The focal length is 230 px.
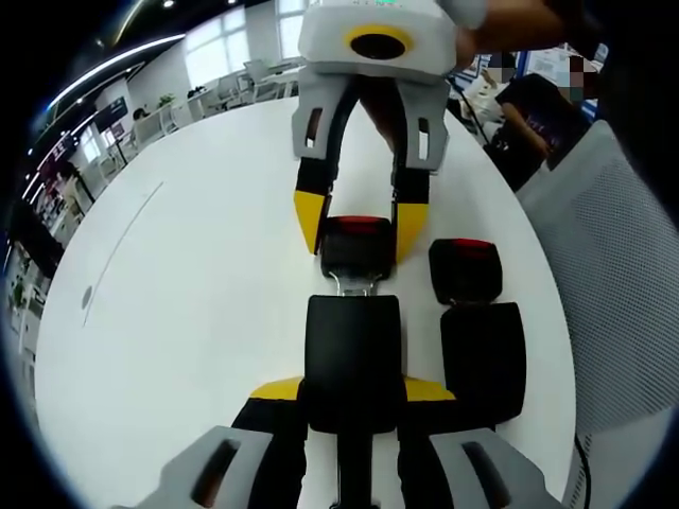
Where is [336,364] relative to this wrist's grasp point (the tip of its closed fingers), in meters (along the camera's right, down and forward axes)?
(-0.010, -0.012, -0.010)

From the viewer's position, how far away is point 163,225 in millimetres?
211

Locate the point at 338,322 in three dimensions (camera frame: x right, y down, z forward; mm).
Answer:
(-6, 27, 116)

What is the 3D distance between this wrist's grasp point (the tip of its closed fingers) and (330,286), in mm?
70

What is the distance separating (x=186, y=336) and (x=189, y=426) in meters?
0.073

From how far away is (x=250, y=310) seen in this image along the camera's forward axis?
0.505 ft

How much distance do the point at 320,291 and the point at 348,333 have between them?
0.056 meters

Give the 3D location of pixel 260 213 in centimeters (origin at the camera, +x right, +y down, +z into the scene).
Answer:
(-8.9, -5.7, 20.8)

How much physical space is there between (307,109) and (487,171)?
0.266 metres

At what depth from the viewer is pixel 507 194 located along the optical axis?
230 millimetres

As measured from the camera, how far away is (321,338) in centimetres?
11.2

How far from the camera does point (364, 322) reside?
4.54 inches

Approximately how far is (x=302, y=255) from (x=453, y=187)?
186 millimetres

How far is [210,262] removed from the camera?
0.584 ft

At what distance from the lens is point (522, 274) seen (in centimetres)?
16.6

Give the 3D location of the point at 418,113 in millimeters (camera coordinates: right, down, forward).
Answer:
(43, -98, 112)

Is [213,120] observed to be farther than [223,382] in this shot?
Yes

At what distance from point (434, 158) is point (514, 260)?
129mm

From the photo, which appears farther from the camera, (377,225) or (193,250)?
(193,250)

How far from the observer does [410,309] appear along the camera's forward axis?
0.503 feet

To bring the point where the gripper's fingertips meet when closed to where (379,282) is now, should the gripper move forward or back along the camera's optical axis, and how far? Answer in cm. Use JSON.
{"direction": "forward", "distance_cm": 4.9}

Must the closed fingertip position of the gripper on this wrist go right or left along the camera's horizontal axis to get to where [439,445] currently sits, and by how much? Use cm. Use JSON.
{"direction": "right", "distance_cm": 2.4}

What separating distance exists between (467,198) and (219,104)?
12.113ft

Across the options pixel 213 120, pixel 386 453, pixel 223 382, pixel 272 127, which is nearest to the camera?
pixel 386 453

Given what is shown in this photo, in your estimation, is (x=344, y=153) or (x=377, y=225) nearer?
(x=377, y=225)

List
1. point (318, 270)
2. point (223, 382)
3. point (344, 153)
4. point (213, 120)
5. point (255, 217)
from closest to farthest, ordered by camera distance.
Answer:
point (223, 382) < point (318, 270) < point (255, 217) < point (344, 153) < point (213, 120)

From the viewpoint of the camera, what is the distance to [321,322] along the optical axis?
11.6 centimetres
